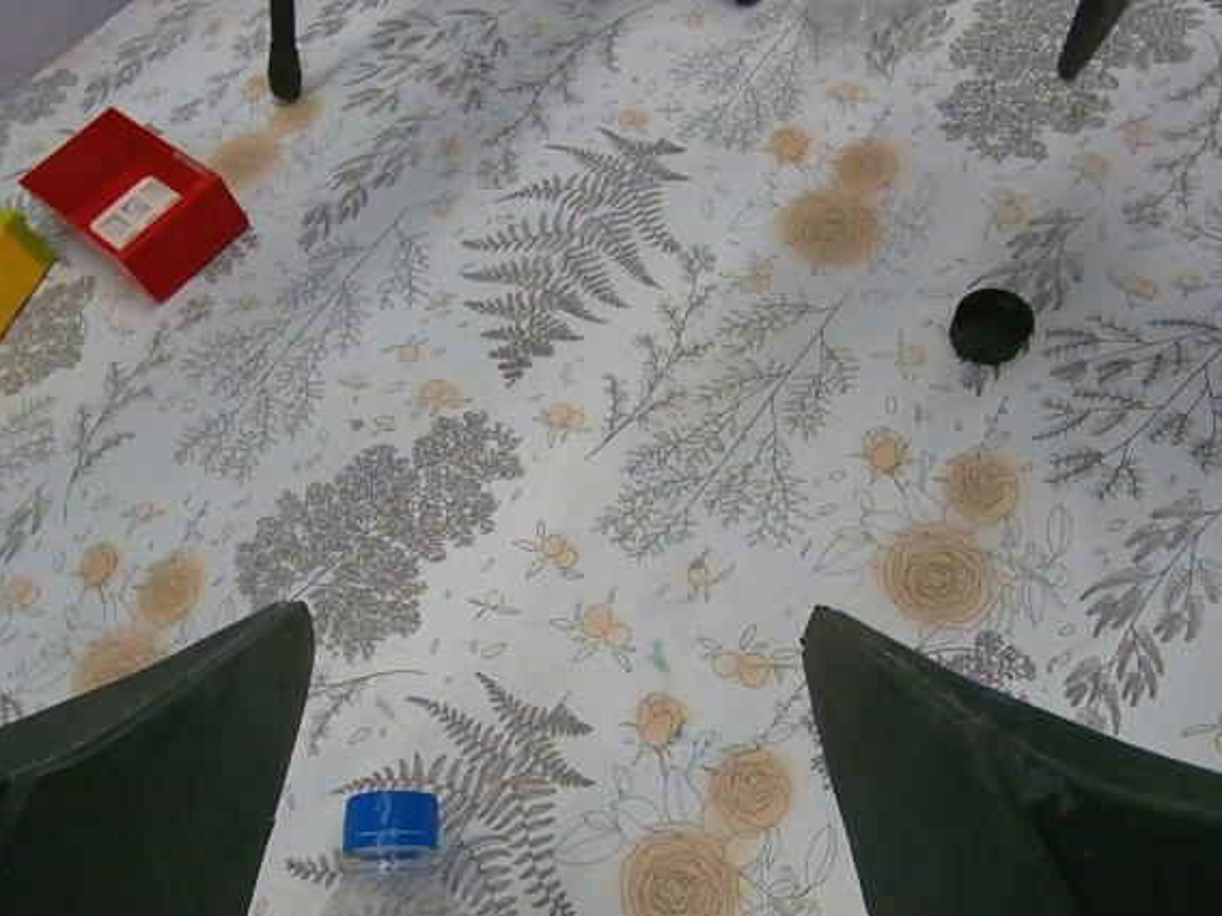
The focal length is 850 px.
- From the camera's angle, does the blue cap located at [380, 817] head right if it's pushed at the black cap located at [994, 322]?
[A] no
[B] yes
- B
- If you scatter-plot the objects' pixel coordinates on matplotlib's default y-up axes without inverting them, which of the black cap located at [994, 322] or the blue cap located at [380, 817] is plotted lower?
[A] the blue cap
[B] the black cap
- B
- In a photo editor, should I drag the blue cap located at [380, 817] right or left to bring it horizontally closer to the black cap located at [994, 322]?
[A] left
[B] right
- B
